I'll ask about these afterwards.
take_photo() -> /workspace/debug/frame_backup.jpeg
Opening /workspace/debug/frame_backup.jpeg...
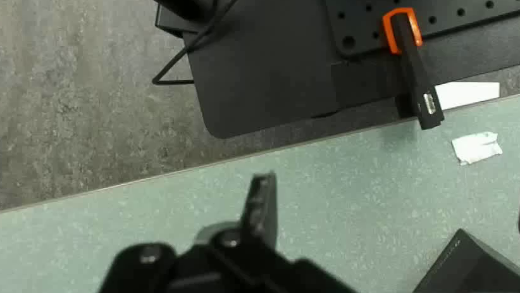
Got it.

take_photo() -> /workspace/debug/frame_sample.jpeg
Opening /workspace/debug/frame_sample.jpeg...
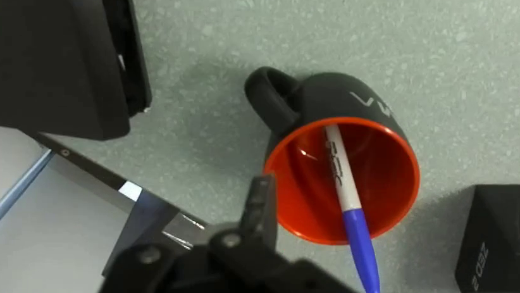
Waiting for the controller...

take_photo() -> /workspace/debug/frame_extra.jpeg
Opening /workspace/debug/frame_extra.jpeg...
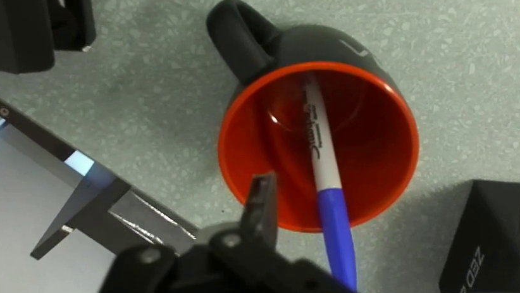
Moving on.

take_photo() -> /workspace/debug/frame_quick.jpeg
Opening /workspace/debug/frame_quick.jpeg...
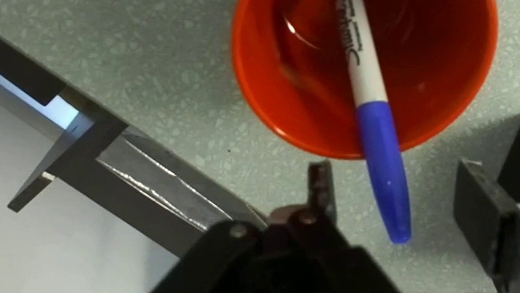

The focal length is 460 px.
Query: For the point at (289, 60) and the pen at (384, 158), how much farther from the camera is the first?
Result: 5.3 cm.
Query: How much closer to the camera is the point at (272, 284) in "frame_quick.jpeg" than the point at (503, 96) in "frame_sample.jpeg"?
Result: 19.5 cm.
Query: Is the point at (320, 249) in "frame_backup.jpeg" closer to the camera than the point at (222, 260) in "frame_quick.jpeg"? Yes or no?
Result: No.
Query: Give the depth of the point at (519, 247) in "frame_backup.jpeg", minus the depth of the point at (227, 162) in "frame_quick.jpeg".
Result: 13.7 cm.
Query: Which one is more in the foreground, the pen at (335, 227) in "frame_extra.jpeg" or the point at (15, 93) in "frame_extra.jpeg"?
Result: The pen at (335, 227) in "frame_extra.jpeg".
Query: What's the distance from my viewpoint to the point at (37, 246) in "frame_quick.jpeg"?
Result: 71.0 cm.
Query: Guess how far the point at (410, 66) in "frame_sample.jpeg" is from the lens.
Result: 30.8 cm.
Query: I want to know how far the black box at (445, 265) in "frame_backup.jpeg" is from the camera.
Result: 41.4 cm.
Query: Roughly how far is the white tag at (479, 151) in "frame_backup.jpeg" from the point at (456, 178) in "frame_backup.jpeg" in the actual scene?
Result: 3.3 cm.
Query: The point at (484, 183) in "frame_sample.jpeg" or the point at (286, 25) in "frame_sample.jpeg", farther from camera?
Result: The point at (484, 183) in "frame_sample.jpeg".
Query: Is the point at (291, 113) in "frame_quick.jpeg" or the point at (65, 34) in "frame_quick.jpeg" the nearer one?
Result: The point at (291, 113) in "frame_quick.jpeg".
